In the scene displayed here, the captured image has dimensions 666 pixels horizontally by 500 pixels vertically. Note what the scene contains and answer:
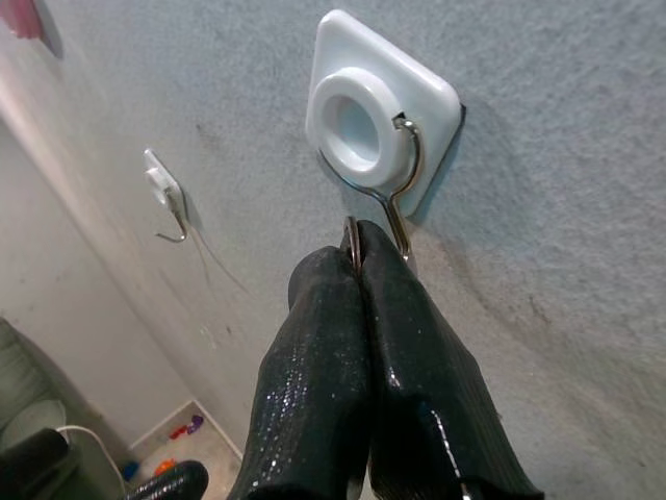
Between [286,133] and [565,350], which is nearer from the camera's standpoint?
[565,350]

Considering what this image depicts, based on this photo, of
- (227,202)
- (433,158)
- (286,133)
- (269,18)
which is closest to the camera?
(433,158)

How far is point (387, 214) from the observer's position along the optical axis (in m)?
0.127

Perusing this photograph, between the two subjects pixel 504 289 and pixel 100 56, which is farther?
pixel 100 56

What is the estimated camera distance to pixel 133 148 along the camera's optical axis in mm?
354

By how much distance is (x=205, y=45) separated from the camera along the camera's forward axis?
16.9 centimetres

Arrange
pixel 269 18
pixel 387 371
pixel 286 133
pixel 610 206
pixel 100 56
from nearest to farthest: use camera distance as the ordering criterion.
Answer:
1. pixel 387 371
2. pixel 610 206
3. pixel 269 18
4. pixel 286 133
5. pixel 100 56

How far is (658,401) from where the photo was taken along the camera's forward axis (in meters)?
0.098

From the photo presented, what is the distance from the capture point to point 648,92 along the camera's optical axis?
68mm

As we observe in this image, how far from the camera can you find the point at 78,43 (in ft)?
1.054

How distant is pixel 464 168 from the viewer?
0.104m

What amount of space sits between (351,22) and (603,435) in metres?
0.131

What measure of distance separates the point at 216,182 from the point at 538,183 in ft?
0.620

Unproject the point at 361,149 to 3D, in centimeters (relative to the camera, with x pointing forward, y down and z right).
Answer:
(11.7, -2.5, 0.9)

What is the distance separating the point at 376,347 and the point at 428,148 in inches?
2.26

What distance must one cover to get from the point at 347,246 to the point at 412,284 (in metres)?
0.034

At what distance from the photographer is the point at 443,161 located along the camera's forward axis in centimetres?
10.8

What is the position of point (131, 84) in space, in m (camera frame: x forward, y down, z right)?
(0.272, -0.100, -0.127)

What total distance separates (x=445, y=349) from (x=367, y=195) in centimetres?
8.1

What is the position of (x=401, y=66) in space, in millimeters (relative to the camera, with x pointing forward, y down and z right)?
(98, -40, 17)

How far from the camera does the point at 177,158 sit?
278 millimetres

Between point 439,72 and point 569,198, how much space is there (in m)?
0.040

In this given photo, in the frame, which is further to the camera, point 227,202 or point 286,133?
point 227,202
